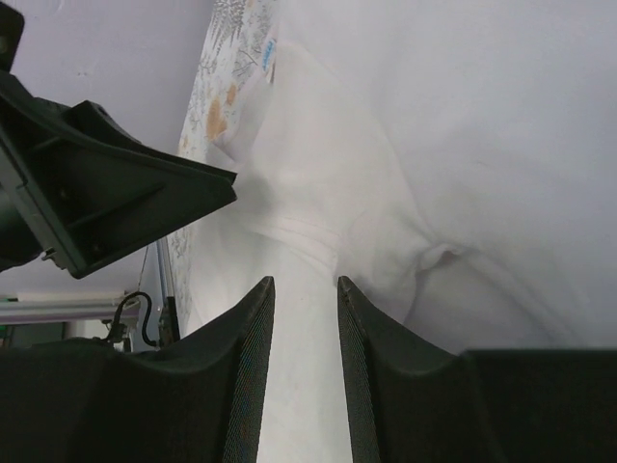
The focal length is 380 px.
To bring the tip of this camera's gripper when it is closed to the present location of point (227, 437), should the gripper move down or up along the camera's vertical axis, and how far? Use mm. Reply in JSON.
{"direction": "down", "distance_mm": 17}

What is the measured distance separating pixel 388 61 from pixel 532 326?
0.12 metres

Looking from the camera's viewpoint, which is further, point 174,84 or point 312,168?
point 174,84

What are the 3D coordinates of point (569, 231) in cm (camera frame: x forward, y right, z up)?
(9.8, 6.8, 0.1)

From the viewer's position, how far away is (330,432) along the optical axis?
0.18 meters

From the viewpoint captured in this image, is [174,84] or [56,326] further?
[56,326]

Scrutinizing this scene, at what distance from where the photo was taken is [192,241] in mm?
432

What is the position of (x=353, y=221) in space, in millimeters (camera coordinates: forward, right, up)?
(177, 21, 7)

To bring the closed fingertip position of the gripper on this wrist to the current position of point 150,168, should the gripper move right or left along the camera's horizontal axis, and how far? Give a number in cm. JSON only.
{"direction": "left", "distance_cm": 7.7}

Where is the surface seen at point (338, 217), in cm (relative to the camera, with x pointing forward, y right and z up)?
(18.8, 1.5, 0.9)

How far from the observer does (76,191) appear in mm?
184

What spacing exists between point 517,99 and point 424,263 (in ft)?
0.20

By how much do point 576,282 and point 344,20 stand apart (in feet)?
0.54

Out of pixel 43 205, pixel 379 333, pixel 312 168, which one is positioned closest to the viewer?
pixel 379 333

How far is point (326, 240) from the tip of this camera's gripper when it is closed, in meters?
0.05

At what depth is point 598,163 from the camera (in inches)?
3.69

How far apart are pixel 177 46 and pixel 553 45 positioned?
1.608ft

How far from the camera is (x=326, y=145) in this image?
0.20 metres

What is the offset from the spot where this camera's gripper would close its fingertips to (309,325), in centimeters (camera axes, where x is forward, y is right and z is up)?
(5.6, 0.2, -2.9)

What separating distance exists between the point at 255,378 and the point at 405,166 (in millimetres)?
99

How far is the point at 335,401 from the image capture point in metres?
0.18

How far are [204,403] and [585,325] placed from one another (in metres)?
0.09

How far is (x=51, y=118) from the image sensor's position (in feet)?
0.57

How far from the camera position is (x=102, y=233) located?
0.621ft

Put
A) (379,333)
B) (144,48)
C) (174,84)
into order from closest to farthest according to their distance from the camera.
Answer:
1. (379,333)
2. (144,48)
3. (174,84)

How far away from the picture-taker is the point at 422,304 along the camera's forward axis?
13.9 cm

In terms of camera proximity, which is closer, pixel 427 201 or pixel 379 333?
pixel 379 333
